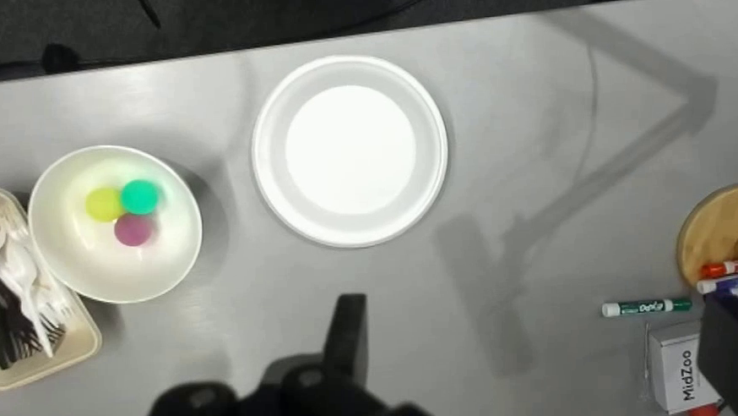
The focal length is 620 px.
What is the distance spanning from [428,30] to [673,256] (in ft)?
1.429

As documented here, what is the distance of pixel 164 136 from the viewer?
73.2 cm

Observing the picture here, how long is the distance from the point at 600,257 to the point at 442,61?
0.326 m

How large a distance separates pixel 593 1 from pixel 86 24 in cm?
116.8

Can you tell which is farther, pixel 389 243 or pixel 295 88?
pixel 389 243

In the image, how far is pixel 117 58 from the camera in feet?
4.873

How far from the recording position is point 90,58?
1483 millimetres

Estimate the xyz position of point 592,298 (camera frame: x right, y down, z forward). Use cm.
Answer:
(29.7, 12.0, 80.0)

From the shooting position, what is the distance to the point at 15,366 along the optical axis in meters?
0.764

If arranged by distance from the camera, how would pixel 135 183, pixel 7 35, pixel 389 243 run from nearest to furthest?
pixel 135 183
pixel 389 243
pixel 7 35

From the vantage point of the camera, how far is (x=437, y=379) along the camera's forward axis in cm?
81.5

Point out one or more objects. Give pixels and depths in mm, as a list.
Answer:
- flat white plate (350, 151): 736 mm
- white bowl (110, 270): 725 mm
- yellow ball (103, 205): 712 mm
- white box (683, 368): 780 mm
- small pinkish-magenta ball (133, 231): 710 mm
- wooden stand (737, 216): 776 mm

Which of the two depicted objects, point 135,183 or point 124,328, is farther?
point 124,328

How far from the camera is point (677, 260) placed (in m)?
0.794

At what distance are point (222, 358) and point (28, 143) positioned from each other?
335mm

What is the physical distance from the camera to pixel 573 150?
0.753 m

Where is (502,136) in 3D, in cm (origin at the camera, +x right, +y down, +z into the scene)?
(16.3, -8.6, 74.5)

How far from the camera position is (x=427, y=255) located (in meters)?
0.775
